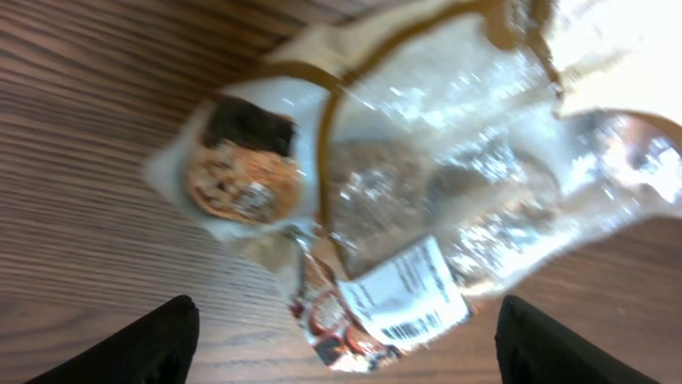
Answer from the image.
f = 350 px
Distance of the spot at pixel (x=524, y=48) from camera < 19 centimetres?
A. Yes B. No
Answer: A.
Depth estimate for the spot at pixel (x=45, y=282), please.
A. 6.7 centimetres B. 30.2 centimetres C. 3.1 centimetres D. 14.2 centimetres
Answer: D.
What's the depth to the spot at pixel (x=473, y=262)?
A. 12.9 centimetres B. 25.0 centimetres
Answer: A.
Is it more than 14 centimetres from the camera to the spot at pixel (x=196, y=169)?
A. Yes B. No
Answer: B.
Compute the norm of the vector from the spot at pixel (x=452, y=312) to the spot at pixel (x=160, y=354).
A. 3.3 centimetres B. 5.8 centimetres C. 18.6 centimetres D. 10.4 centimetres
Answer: D.
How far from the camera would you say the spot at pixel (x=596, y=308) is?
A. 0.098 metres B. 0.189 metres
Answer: B.
